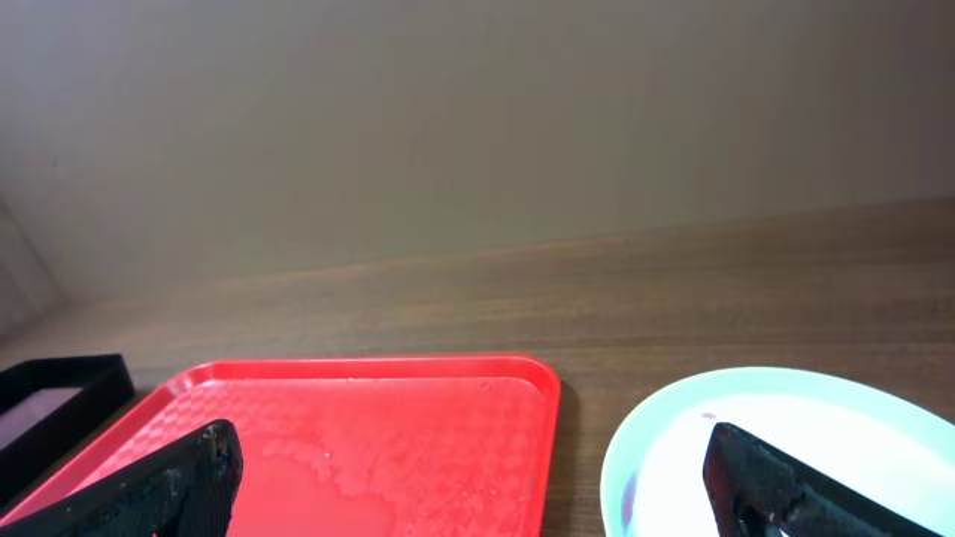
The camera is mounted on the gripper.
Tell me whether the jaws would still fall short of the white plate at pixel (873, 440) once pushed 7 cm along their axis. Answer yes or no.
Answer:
yes
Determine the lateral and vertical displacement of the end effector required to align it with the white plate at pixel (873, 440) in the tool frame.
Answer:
22.2 cm to the right, 12.8 cm down
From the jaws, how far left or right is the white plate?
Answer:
22.2 cm to the right
